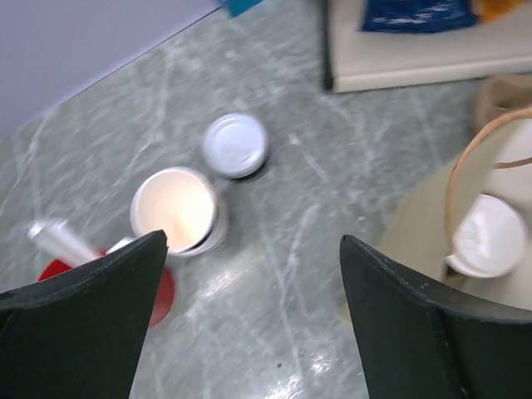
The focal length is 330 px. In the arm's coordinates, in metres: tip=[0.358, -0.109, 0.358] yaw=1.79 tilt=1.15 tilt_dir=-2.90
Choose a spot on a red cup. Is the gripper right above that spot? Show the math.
Red cup: pixel (165, 293)
Spot straight below the gripper: (273, 274)
Offset right in the picture ≈ -0.149 m
Offset up in the picture ≈ -0.028 m
Picture right, in the arm's axes = (cos(yaw), sin(yaw)) = (cos(1.79), sin(1.79)) = (-0.217, 0.976)
Picture up, in the arm's axes = (-sin(yaw), cos(yaw)) = (-0.976, -0.217)
Move = offset right × picture right + offset up × picture up = -0.149 × (-0.217, 0.976) + (-0.028) × (-0.976, -0.217) = (0.060, -0.139) m
Goal = tip + move = (0.358, -0.109) + (0.060, -0.139) = (0.418, -0.248) m
Length of the move = √(0.060² + (-0.139)²) = 0.151 m
Lined up (within 0.02 m)? 0.151 ≥ 0.02, so no
